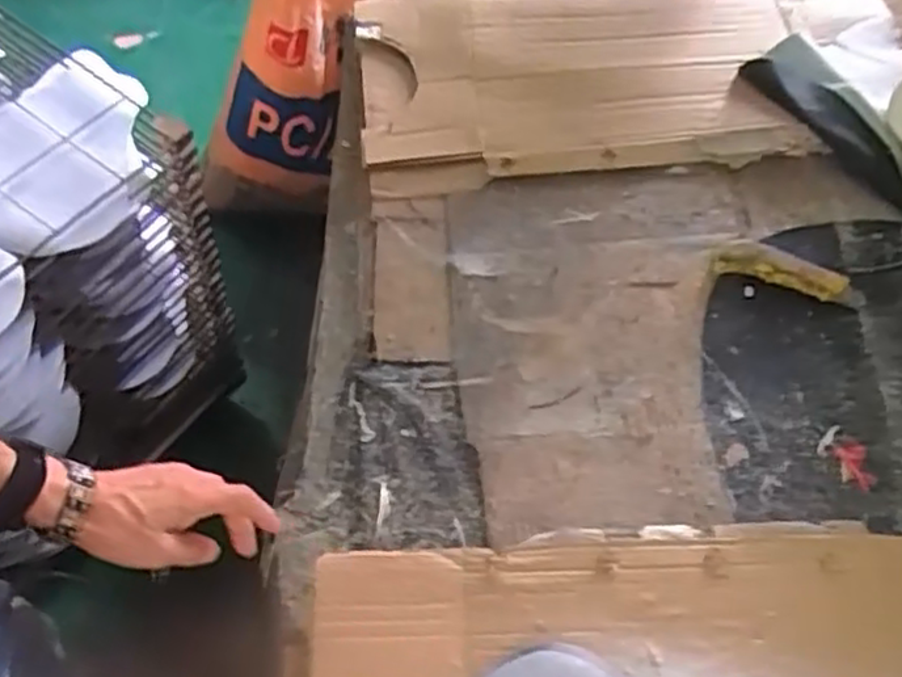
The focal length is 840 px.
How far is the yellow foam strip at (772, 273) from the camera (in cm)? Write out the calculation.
Edge pixels: (713, 254), (850, 287)
Physical span: about 13.5 cm
Span in the image = sqrt((850 - 713)^2 + (287 - 254)^2) = 141 px
Distance = focal length * physical span / span in the image = 840 * 13.5 / 141 = 80.4 cm
